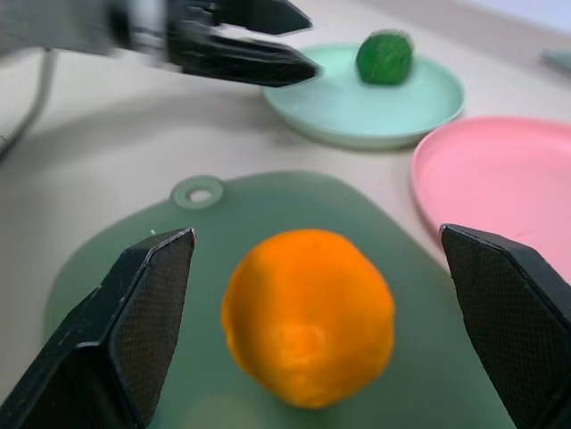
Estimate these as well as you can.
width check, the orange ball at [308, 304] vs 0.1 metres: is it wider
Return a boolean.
False
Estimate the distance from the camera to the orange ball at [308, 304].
0.118 metres.
